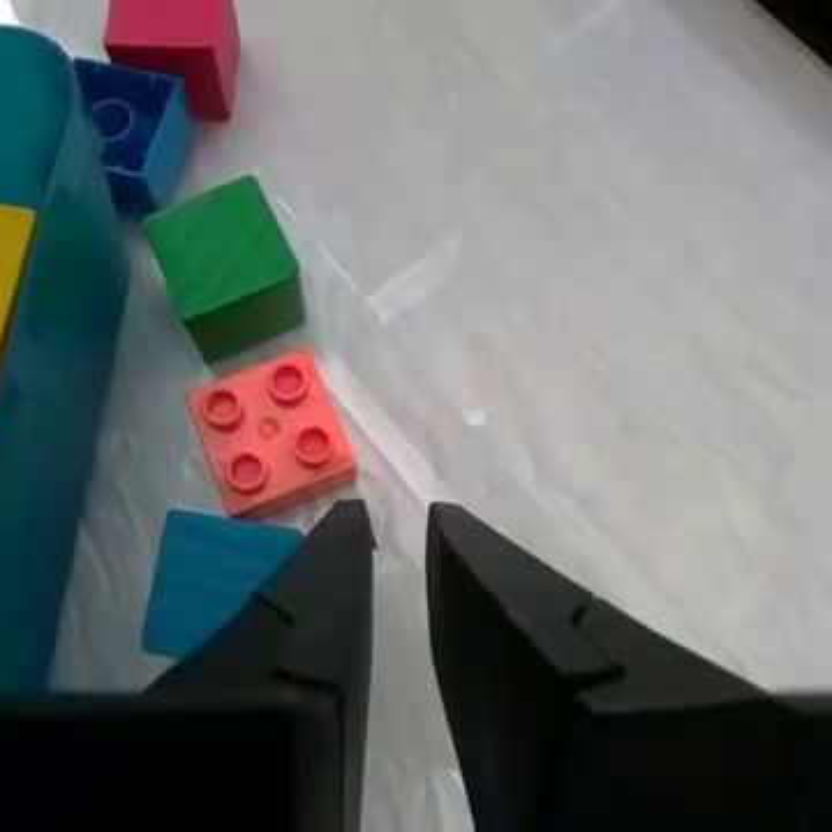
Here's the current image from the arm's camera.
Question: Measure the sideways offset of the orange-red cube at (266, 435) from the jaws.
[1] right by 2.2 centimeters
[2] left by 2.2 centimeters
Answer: [2]

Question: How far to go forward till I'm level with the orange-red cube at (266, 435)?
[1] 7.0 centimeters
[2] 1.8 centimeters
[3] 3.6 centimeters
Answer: [1]

